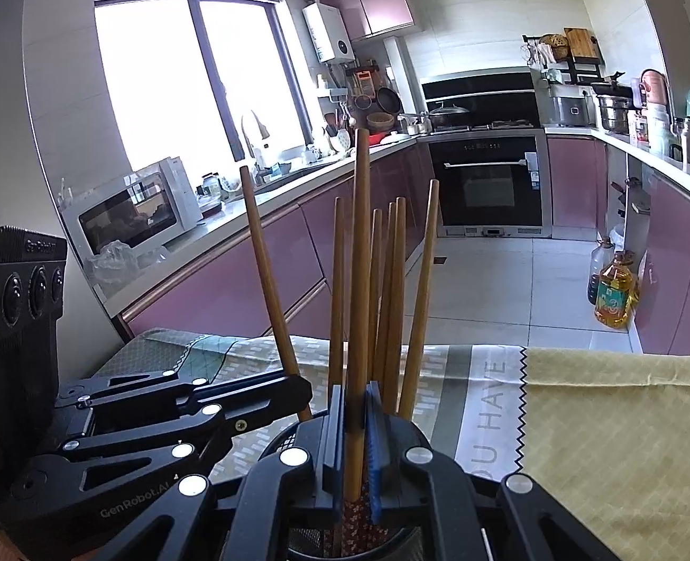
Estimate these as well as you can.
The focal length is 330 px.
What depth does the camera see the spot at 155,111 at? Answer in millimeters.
Around 1217 millimeters.

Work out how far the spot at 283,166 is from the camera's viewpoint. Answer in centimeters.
174.3 centimeters.

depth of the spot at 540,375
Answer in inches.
I'd estimate 9.3 inches.

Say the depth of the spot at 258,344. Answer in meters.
Looks like 0.387 meters.

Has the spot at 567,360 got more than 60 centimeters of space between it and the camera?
no

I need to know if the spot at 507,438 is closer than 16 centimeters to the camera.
no

